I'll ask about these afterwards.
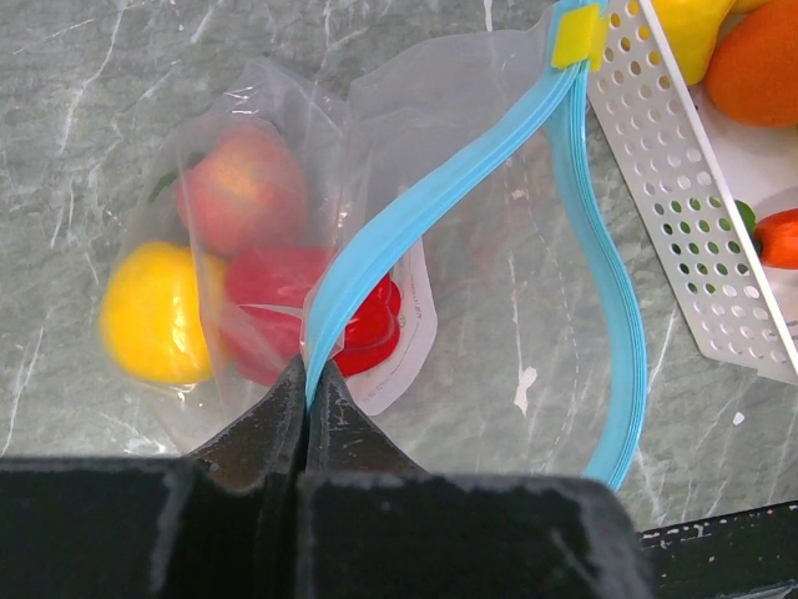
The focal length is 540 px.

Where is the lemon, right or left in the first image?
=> left
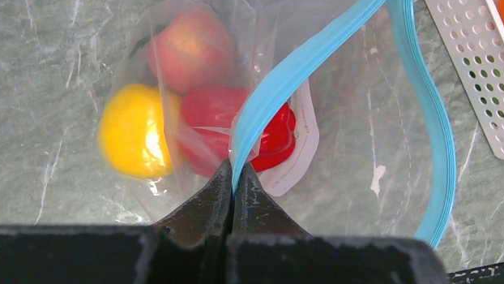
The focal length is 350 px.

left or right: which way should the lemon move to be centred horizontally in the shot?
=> right
